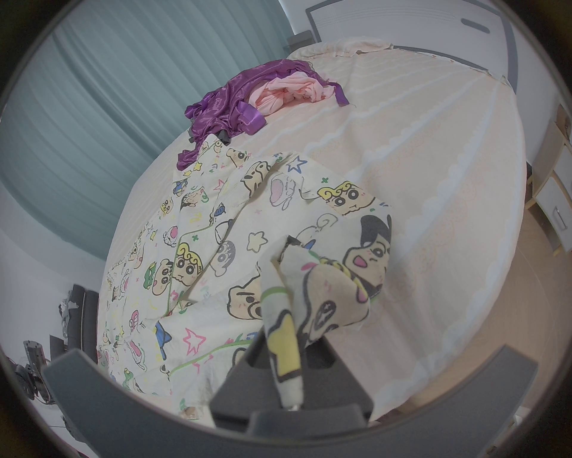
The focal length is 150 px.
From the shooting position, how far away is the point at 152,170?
2.190 feet

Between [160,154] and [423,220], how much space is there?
140.3cm

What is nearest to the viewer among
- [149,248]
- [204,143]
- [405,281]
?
[405,281]

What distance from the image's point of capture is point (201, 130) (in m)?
0.326

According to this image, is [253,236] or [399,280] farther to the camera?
[253,236]

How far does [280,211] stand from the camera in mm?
151

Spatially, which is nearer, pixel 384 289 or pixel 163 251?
pixel 384 289

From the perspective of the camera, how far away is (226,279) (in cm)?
13.9

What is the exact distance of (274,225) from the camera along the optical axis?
0.479ft

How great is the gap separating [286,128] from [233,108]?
0.567 ft

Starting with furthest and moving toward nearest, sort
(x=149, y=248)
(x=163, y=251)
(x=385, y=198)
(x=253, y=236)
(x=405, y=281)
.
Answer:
(x=149, y=248) > (x=163, y=251) > (x=253, y=236) > (x=385, y=198) > (x=405, y=281)

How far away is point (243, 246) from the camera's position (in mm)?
148

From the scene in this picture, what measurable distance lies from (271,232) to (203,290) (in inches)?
3.65

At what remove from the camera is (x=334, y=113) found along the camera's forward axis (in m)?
0.211

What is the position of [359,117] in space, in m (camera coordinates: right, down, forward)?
(0.108, -0.163, 0.182)

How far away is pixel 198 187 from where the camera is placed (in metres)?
0.240

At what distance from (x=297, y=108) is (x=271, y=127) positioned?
0.243 ft

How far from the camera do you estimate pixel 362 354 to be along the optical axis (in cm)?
7.5

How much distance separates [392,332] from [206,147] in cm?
40.5

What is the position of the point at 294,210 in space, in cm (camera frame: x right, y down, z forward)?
(0.8, -1.8, 14.4)

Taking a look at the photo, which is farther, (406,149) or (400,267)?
(406,149)

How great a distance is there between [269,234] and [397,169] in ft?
0.465

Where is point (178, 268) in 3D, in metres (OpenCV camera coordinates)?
(-0.120, 0.044, 0.148)
